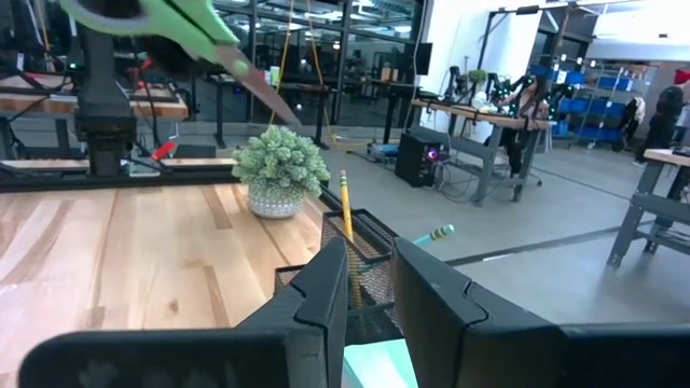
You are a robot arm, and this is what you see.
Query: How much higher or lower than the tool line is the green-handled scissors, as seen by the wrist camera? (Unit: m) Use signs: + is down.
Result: -0.079
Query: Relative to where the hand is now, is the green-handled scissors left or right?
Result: left
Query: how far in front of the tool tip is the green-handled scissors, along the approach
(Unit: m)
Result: 0.145
